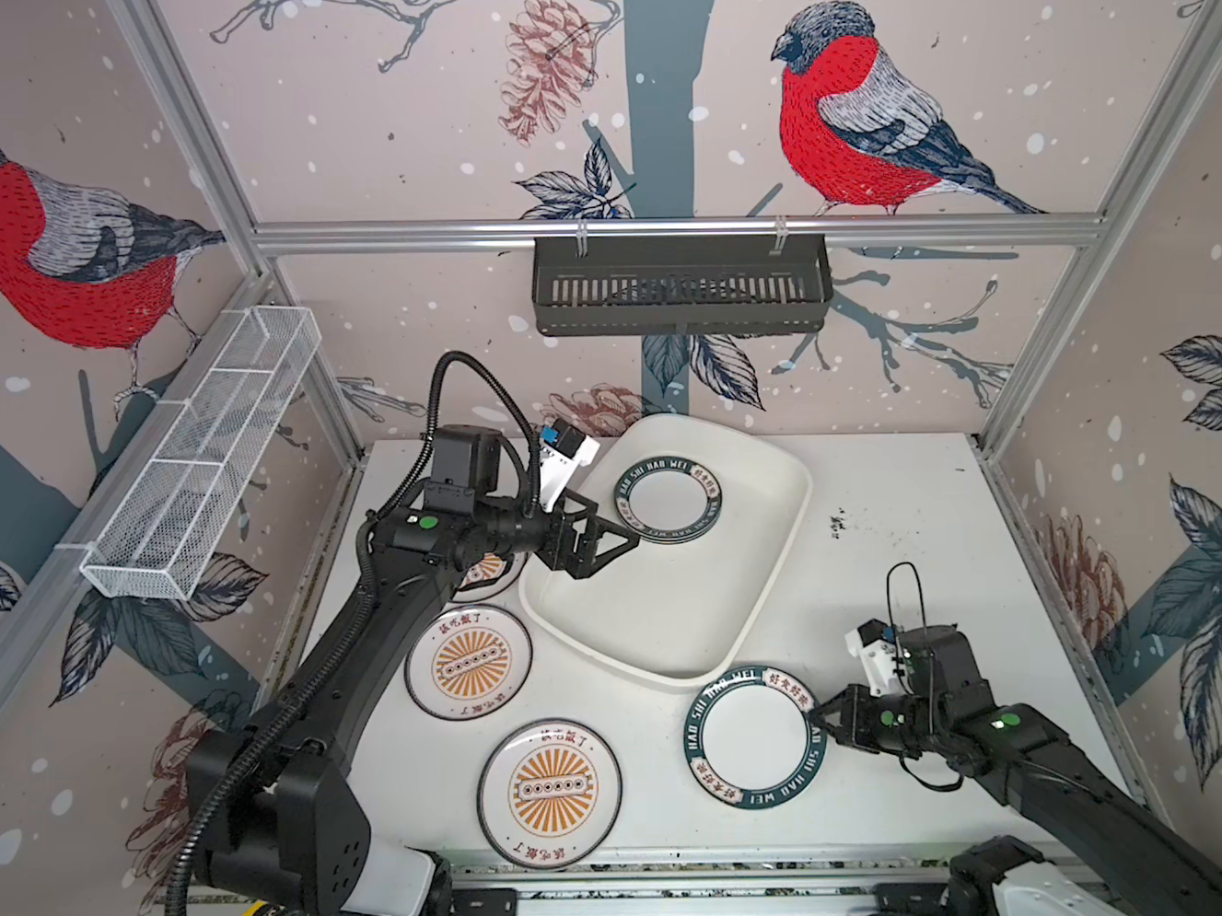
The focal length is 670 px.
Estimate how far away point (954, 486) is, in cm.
118.6
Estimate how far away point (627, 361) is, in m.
1.15
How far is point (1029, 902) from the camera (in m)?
0.60
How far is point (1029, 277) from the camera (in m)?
1.02
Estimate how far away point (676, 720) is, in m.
0.90
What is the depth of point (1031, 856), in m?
0.65
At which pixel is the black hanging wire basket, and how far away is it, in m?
(621, 291), 1.070 m
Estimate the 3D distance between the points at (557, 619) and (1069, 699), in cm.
73.4
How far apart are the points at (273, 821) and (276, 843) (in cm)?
1.6
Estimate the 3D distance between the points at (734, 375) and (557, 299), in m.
0.38
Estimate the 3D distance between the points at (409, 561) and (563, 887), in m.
0.48
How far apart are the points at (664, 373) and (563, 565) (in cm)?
57.4
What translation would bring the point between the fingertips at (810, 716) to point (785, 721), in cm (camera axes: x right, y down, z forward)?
-3.0, 0.8, 0.8
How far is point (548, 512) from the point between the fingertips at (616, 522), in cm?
10.4
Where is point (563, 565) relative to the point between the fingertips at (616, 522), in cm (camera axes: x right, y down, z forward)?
-5.3, 4.2, -8.0
